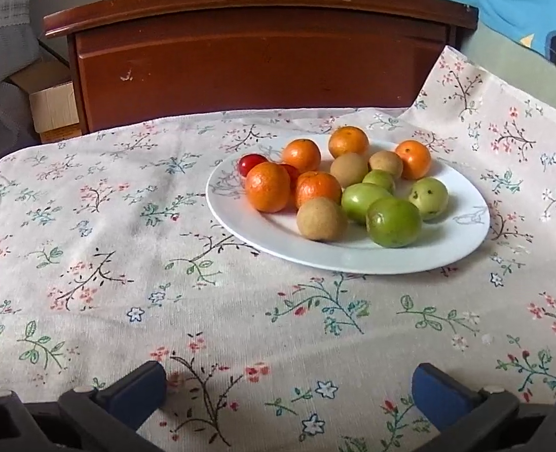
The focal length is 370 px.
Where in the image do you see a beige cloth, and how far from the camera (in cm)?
(244, 323), 17.5 cm

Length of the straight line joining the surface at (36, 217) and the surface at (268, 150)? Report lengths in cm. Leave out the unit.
21.0

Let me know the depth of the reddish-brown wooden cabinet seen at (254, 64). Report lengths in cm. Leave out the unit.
39.6

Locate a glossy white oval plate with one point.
(396, 257)

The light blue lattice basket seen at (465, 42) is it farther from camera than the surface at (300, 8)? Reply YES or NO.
no light blue lattice basket in view

